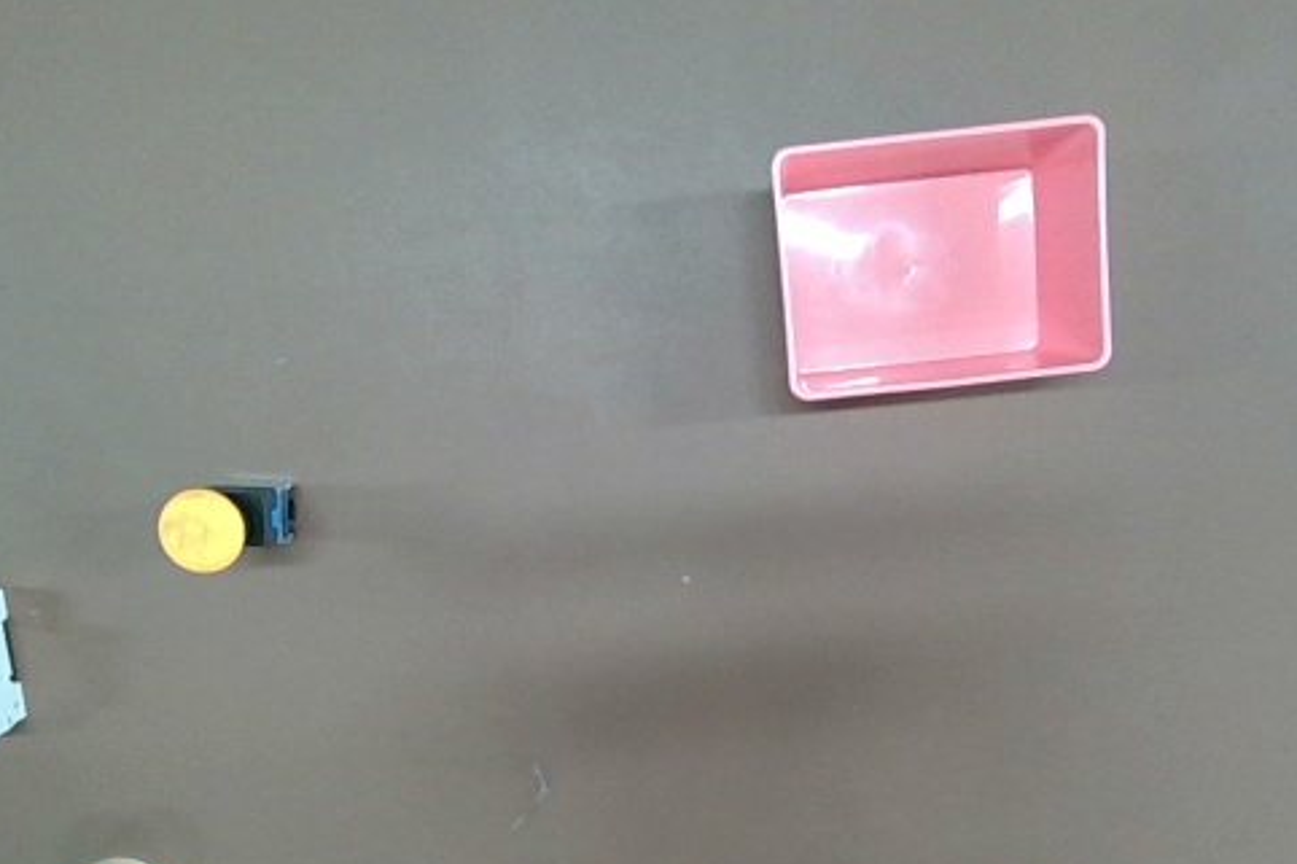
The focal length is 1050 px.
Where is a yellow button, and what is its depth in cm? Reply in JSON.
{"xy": [203, 528], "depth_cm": 46.6}
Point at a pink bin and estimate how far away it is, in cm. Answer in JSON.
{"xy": [943, 257], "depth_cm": 52.1}
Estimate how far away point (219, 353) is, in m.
0.530
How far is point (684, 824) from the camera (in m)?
0.581
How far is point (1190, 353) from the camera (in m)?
0.532
